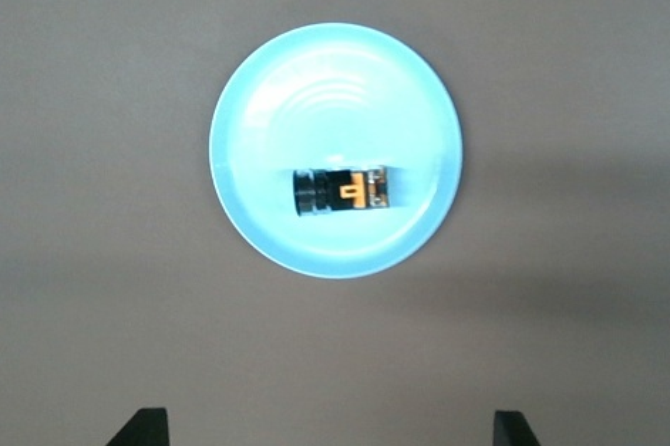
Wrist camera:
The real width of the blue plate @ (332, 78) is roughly 18.6 cm.
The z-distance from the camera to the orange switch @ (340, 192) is 38.9 cm.
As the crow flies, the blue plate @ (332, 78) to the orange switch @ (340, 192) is 8.5 cm.
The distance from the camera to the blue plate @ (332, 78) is 40.1 cm.
